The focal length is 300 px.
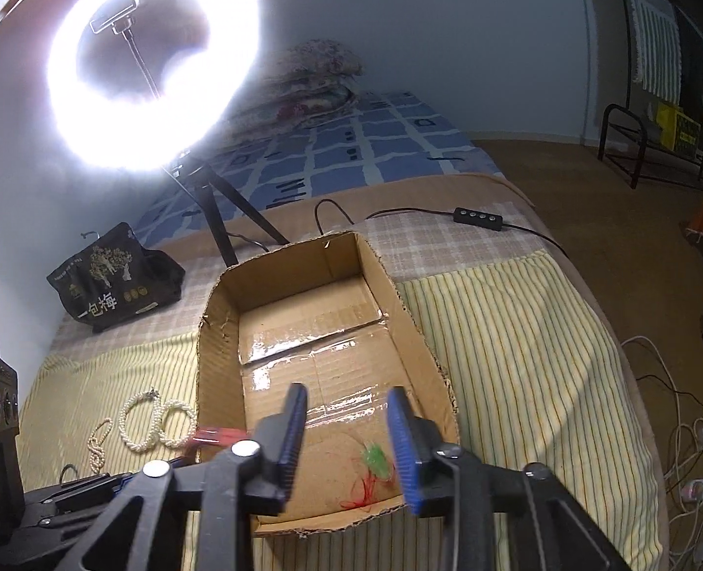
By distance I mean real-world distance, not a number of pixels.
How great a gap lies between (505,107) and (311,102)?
113.8 cm

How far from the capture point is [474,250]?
353 mm

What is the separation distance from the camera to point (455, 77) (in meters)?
1.226

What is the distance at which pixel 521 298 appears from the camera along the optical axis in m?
0.281

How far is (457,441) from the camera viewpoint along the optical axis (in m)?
0.155

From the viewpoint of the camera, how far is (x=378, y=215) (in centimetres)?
44.1

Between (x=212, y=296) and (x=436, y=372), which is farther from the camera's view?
(x=212, y=296)

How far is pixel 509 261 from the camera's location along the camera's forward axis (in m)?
0.322

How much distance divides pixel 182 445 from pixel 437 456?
279mm

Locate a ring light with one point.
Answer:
[153, 65]

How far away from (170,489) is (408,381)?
0.219 m

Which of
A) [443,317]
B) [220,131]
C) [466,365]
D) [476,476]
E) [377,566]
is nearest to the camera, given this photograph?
[476,476]

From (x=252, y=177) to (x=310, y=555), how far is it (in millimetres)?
772

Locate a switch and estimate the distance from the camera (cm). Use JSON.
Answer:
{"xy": [477, 214], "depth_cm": 38.7}

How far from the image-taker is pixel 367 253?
0.301 meters

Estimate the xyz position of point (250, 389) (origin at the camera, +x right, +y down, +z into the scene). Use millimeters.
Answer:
(-98, 100, 271)

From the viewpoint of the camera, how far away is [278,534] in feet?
0.419

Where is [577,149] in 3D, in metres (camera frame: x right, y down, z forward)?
(1.364, -0.862, 1.316)

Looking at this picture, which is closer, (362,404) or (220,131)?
(362,404)
